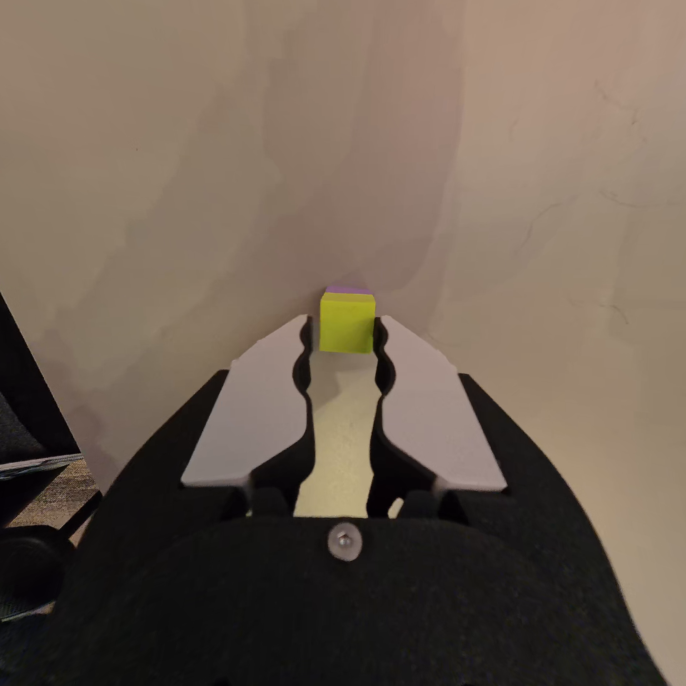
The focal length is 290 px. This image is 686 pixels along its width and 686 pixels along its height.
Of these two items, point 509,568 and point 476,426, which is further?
point 476,426

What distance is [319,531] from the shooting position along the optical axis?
0.05 m

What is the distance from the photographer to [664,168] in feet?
0.50

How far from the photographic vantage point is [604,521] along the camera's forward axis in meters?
0.24

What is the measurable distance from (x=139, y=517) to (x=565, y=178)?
0.22 meters

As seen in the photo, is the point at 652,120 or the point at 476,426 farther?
the point at 652,120

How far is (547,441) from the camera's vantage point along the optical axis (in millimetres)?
214

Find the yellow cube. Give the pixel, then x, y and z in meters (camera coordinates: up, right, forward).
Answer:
(346, 326), at (0.008, 0.001, 0.136)

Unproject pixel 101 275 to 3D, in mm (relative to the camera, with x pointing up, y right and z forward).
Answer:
(42, -152, 182)

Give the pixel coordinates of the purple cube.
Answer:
(346, 292)

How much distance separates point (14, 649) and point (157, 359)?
0.25m

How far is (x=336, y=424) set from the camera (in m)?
0.21

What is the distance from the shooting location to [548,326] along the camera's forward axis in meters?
0.18

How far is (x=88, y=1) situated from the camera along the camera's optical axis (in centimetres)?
13.6

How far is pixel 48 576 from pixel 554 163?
1.498 feet

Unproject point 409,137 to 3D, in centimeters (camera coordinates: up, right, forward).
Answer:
(10.8, 3.5, 15.1)

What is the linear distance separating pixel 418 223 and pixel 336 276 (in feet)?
0.18

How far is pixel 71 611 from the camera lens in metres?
0.04

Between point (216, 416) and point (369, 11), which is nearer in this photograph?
point (216, 416)
